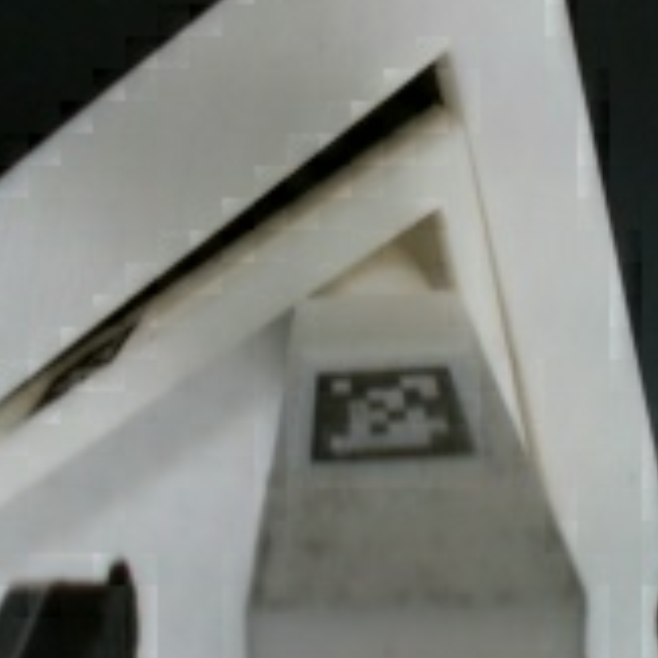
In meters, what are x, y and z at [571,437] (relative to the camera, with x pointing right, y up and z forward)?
(0.045, -0.012, 0.118)

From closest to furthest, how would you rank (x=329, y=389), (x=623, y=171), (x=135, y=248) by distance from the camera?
(x=329, y=389)
(x=135, y=248)
(x=623, y=171)

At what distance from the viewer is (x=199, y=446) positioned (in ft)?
0.483

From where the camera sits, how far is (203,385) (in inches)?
5.70

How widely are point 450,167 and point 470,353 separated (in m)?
0.022

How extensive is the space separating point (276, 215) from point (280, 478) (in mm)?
47

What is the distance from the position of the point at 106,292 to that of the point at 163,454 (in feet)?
0.121

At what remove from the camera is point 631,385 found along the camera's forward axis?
117 millimetres

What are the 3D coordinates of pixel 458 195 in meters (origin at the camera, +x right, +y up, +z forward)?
(0.023, 0.013, 0.113)

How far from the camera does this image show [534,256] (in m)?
0.114

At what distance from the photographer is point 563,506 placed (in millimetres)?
120

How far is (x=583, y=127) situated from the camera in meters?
0.110

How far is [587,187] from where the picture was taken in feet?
0.365

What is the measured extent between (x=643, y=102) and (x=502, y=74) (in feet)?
0.149

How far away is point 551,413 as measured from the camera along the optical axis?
0.386 feet

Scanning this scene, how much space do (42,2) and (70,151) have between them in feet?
0.111

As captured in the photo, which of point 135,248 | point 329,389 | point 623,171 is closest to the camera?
point 329,389

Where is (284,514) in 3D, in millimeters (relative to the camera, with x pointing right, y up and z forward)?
(-5, -12, 73)

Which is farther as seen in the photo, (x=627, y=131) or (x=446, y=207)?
(x=627, y=131)

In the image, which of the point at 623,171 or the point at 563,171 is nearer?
the point at 563,171

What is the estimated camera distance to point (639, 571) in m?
0.122

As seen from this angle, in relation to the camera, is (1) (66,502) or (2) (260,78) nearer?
(2) (260,78)
